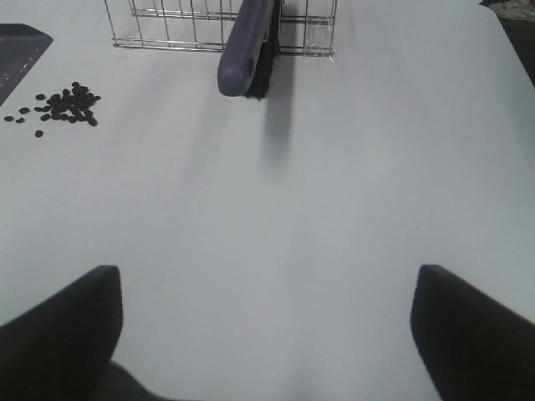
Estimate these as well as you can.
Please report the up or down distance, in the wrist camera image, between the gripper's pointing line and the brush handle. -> 6.8 cm up
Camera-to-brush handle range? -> Approximately 38.0 cm
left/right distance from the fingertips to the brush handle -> 1.0 cm left
